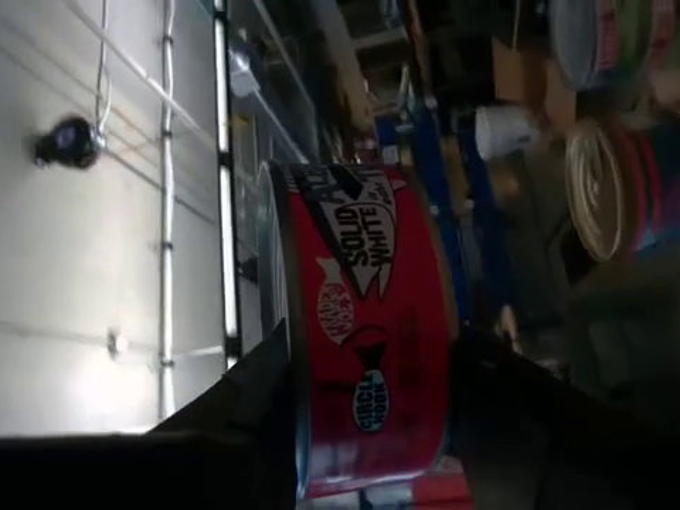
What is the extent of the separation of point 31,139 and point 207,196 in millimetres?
1260

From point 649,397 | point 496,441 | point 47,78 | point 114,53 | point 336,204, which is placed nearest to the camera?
point 496,441

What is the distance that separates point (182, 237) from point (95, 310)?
0.801m

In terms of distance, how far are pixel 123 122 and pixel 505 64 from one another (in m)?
2.559

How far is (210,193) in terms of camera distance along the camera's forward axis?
333.7cm

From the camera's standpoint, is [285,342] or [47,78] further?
[47,78]

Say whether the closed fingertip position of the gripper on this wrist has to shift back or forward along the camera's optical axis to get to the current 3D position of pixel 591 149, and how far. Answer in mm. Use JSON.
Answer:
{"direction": "forward", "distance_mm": 161}

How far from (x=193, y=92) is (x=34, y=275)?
184.2 centimetres

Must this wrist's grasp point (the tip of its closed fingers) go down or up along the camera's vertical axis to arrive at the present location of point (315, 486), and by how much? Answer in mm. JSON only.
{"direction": "down", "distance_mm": 27}

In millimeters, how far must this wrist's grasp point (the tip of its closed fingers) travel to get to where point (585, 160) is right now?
237

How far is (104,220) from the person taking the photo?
8.006 ft

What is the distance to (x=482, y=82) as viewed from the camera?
3.588 meters

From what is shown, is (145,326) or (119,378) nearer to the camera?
(119,378)

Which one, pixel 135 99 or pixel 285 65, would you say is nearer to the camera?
pixel 135 99

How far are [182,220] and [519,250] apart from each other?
116.74 inches

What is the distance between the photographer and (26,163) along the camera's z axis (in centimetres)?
208.7

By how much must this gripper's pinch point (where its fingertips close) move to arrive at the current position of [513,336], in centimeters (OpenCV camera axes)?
(93.6, 42.4, 238.0)

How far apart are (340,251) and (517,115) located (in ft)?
12.521

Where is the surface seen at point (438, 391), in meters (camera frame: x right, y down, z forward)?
(0.020, 0.027, 0.091)

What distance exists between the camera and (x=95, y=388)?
2.188 m

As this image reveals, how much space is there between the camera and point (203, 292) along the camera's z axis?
9.986 feet

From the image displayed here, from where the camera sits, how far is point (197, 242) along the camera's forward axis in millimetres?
3076

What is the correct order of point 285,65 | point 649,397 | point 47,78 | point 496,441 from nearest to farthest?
point 496,441, point 47,78, point 649,397, point 285,65

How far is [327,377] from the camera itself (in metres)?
0.086

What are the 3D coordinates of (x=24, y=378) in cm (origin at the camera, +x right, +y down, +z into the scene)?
(-131.4, 51.7, 189.3)

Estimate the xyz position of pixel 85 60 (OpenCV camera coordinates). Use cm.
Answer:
(-140.3, -107.5, 252.4)

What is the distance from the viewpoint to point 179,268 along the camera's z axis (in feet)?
9.391
